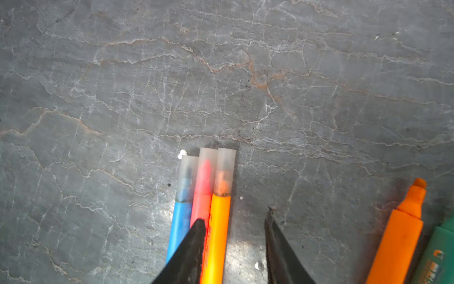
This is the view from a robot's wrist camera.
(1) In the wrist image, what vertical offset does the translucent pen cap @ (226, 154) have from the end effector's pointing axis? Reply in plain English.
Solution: 1.6 centimeters up in the tool frame.
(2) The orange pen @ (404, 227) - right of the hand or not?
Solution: yep
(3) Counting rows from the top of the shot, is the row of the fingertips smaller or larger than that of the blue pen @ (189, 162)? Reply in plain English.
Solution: The row number is larger for the fingertips.
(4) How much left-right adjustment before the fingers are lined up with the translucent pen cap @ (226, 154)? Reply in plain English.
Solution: From here, 0.4 centimeters left.
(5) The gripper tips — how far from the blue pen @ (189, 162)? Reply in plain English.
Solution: It measures 6.0 centimeters.
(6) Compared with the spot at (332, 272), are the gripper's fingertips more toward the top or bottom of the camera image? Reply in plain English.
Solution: The gripper's fingertips are closer to the top edge than the spot at (332, 272).
